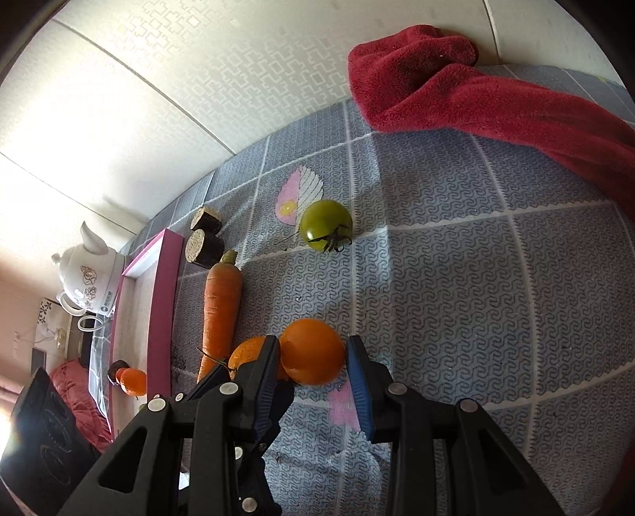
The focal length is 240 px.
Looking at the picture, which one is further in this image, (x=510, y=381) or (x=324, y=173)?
(x=324, y=173)

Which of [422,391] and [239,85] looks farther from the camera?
[239,85]

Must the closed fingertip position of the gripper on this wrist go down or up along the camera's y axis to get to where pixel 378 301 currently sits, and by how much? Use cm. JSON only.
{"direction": "up", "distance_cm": 2.3}

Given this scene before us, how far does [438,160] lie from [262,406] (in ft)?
0.591

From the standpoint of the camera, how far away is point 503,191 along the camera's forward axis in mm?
111

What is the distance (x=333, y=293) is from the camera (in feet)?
0.497

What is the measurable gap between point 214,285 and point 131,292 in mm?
310

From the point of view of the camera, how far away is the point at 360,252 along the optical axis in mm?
151

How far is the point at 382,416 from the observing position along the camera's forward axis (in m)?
0.068

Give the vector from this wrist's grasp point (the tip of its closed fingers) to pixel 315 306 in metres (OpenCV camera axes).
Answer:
(0.001, -0.018, 0.026)

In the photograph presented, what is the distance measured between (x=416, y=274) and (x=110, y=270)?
1.735 feet

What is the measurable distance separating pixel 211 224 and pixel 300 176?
0.107 m

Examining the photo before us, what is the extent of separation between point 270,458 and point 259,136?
35.4cm

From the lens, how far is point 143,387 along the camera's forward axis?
0.701ft

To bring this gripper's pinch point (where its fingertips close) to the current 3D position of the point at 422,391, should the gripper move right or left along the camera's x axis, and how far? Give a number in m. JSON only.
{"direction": "right", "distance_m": 0.055}

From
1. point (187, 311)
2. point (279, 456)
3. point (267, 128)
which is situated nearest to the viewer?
point (279, 456)

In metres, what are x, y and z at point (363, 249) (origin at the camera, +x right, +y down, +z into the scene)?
(0.032, -0.017, 0.151)

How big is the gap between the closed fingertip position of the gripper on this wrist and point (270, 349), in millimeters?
31

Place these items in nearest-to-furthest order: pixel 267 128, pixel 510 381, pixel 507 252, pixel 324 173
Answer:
pixel 510 381, pixel 507 252, pixel 324 173, pixel 267 128

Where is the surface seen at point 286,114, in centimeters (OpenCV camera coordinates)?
(-3.3, -20.5, 25.6)

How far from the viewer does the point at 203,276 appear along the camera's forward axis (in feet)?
0.774

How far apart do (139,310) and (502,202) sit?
445mm

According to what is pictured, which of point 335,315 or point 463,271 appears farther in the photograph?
point 335,315

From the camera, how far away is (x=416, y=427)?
0.057 meters

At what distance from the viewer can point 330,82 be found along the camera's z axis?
0.212m

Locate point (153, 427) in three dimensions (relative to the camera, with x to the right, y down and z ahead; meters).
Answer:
(-0.049, 0.046, 0.052)

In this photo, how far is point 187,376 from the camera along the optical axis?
0.654 ft
